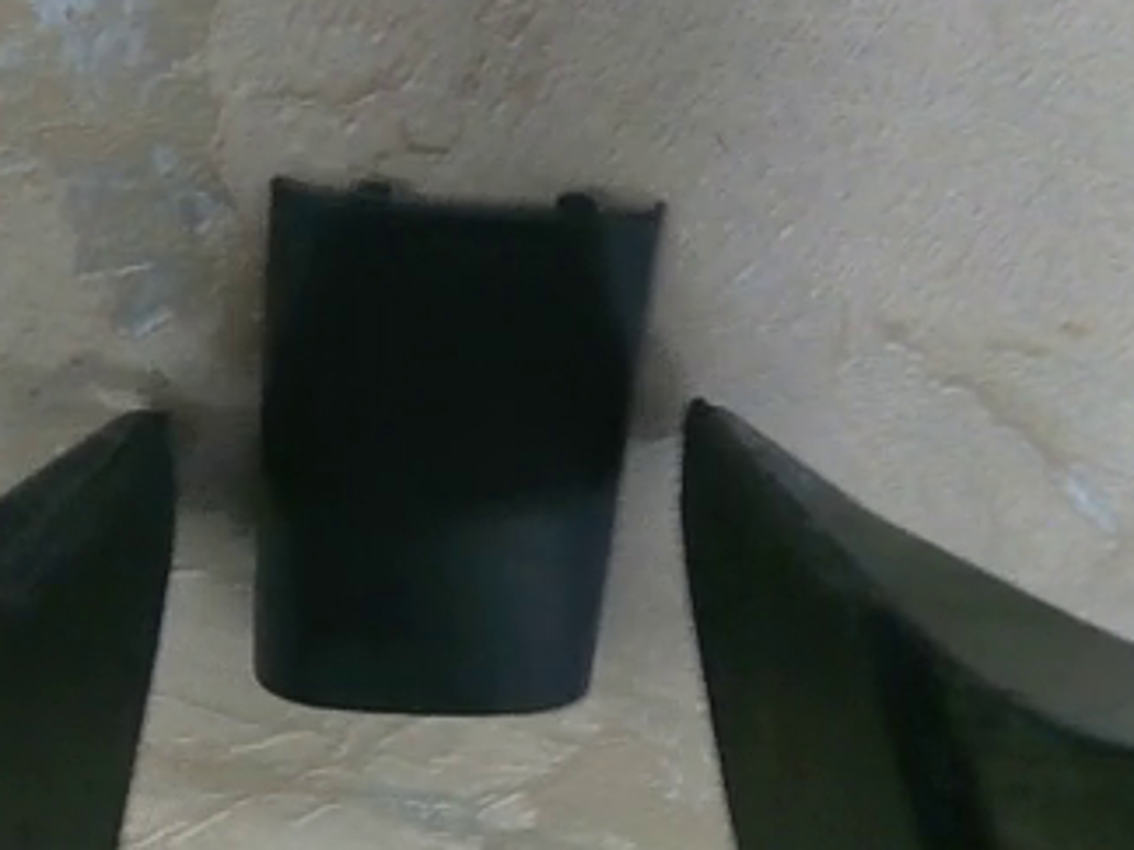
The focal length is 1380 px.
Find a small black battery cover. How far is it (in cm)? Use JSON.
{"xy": [442, 529], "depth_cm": 14.8}
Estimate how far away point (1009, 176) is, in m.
0.143
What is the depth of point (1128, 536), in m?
0.167
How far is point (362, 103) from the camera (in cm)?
13.5
